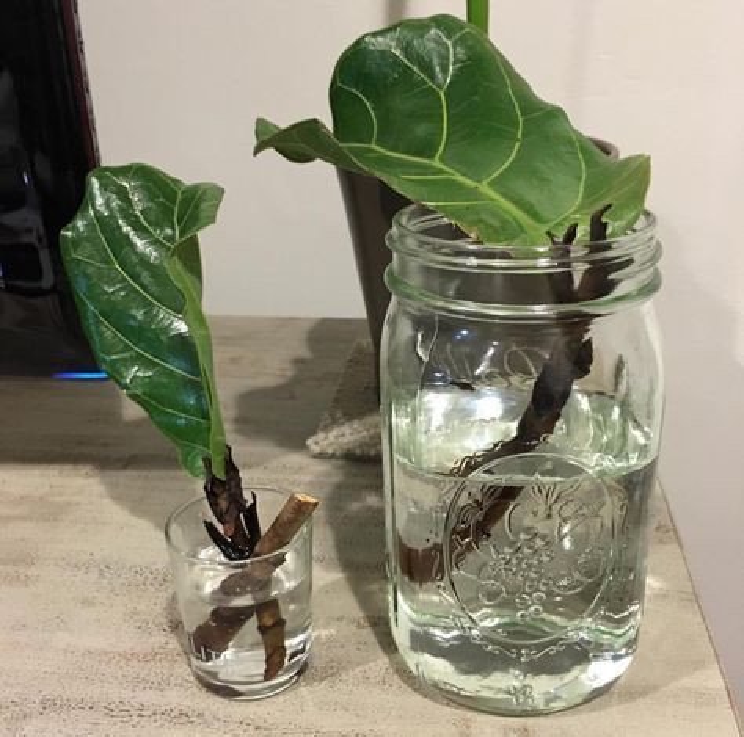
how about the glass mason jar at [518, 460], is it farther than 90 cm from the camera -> nope
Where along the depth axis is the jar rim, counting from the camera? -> 49.5 cm
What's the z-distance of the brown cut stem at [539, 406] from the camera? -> 53.0 cm
